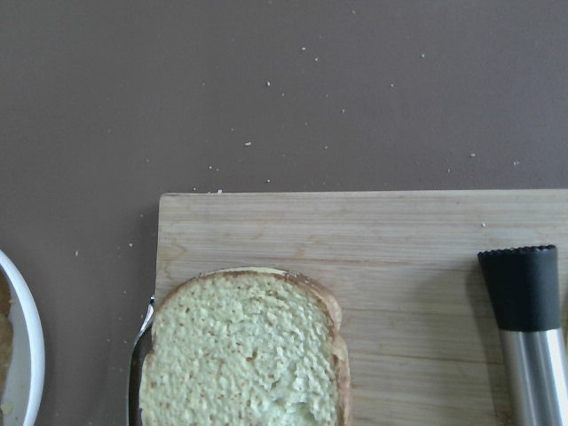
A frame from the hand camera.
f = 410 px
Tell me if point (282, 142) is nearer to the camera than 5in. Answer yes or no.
No
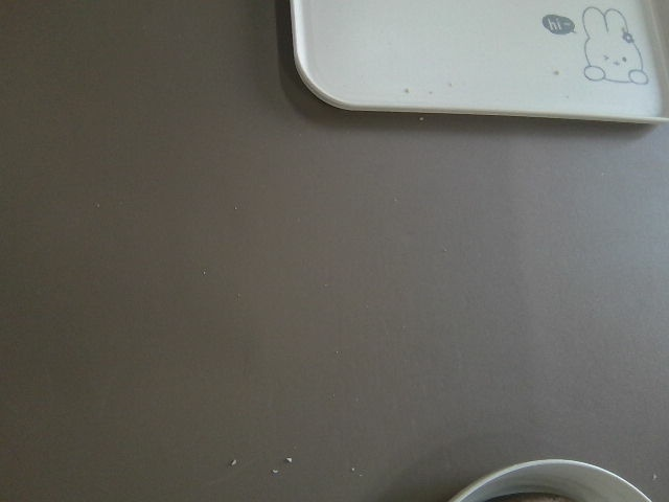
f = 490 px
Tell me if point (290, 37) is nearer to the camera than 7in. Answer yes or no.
No
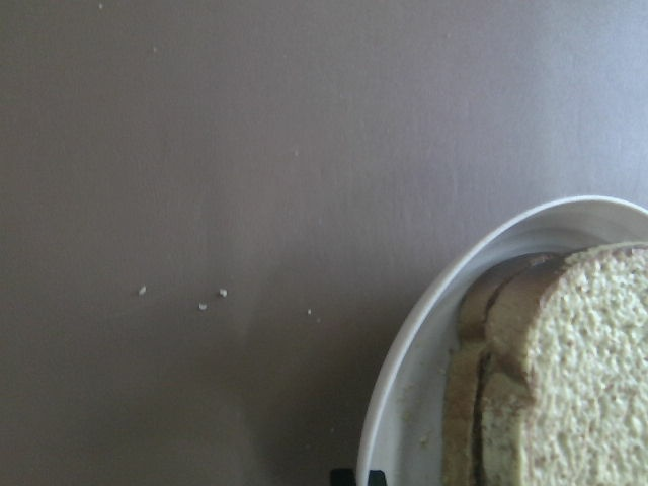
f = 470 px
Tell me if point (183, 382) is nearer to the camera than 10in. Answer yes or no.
Yes
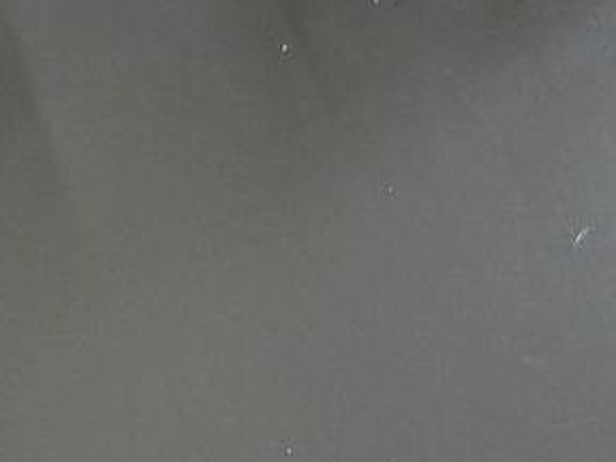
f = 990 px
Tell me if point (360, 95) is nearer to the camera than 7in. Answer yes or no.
No
